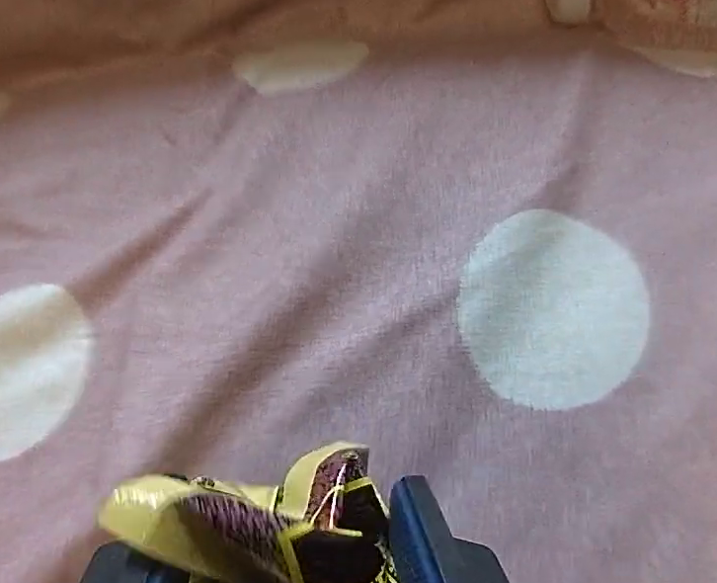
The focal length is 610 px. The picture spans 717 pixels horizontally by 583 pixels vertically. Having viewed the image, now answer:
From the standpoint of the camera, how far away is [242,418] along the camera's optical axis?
0.598 ft

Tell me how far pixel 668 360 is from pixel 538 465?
58mm

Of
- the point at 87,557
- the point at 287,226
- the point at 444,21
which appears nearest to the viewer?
the point at 87,557

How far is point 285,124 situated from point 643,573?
0.21 metres

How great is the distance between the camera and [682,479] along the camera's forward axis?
0.16m

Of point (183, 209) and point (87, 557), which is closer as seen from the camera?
point (87, 557)

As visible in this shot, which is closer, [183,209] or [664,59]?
[183,209]

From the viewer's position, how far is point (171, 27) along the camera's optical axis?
304mm

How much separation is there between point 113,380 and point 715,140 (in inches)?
10.21

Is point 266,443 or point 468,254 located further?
point 468,254

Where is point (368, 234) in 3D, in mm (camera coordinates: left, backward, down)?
(-4, -212, -20)

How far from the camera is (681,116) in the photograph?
0.24 m

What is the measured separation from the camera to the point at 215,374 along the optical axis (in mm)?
188

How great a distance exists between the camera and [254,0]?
298 mm

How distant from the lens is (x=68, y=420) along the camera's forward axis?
0.605 feet

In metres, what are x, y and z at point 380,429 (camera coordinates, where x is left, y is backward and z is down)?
(-0.007, -0.178, 0.041)

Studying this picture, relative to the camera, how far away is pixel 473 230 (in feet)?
0.69

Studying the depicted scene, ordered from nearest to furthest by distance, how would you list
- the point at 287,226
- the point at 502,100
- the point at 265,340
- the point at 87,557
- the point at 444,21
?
the point at 87,557 → the point at 265,340 → the point at 287,226 → the point at 502,100 → the point at 444,21

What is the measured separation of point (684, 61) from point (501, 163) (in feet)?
0.43

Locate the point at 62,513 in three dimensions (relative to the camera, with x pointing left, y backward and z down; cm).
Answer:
(9.2, -16.7, 7.0)

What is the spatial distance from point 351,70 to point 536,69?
0.09m

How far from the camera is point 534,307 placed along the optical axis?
0.636 feet

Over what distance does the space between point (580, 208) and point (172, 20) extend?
235mm
